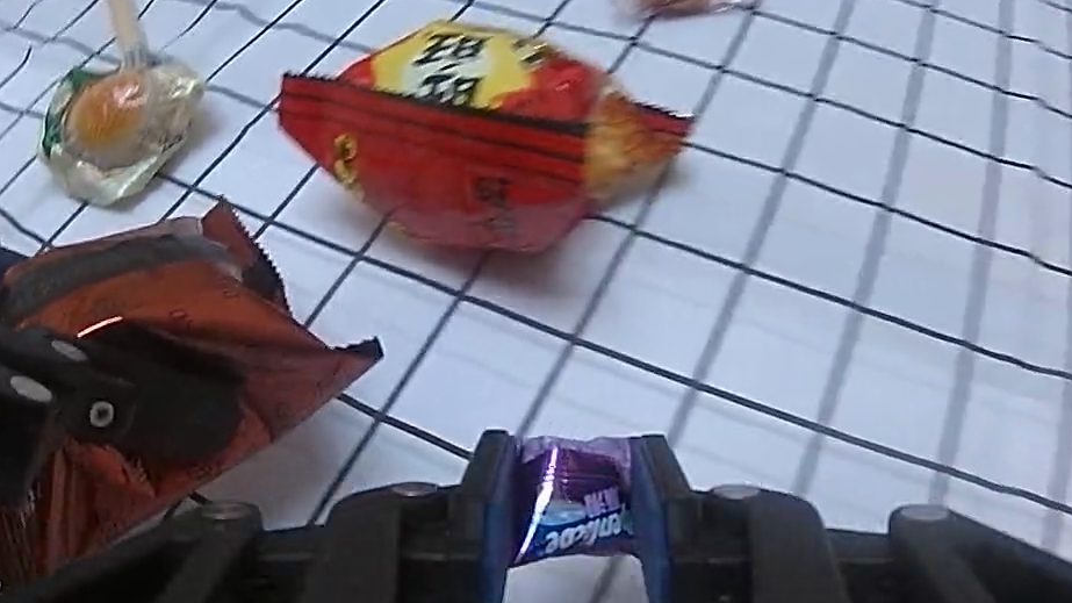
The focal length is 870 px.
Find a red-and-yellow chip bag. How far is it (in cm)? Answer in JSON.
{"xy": [467, 134], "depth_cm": 22.0}
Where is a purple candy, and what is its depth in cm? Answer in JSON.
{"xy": [570, 485], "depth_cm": 13.0}
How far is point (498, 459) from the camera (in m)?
0.115
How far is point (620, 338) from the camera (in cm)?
25.2
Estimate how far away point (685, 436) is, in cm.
23.1
